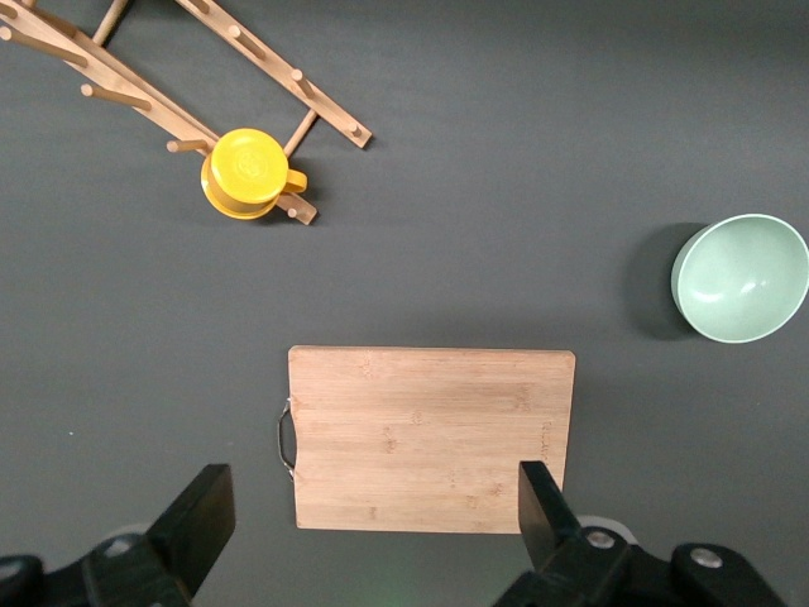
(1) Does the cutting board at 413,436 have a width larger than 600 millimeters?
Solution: No
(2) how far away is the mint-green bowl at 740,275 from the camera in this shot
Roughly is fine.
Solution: 536 millimeters
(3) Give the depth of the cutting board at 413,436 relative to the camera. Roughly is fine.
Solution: 588 millimeters
